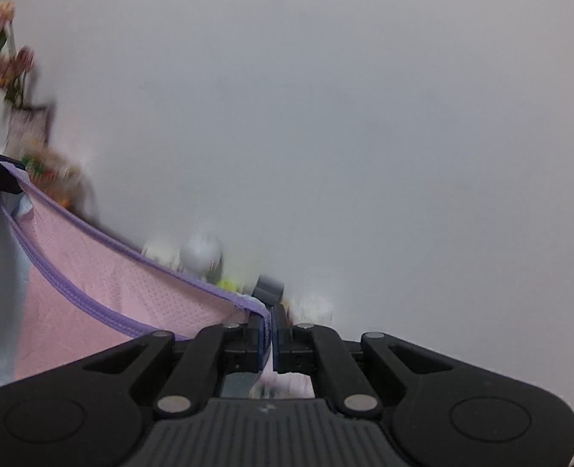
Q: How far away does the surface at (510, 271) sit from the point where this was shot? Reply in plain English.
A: The camera sees the surface at (510, 271) at a depth of 45.8 centimetres.
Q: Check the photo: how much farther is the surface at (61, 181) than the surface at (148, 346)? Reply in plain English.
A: The additional distance from the camera to the surface at (61, 181), beyond the surface at (148, 346), is 56.1 centimetres.
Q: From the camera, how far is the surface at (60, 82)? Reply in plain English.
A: Measured from the camera, the surface at (60, 82) is 66.1 centimetres away.
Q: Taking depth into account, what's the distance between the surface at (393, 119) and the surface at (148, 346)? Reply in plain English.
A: As the crow flies, the surface at (393, 119) to the surface at (148, 346) is 49.8 centimetres.
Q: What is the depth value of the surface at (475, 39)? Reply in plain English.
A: From the look of it, the surface at (475, 39) is 38.7 centimetres from the camera.
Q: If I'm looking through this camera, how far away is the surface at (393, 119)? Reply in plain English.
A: Looking through the camera, the surface at (393, 119) is about 47.4 centimetres away.
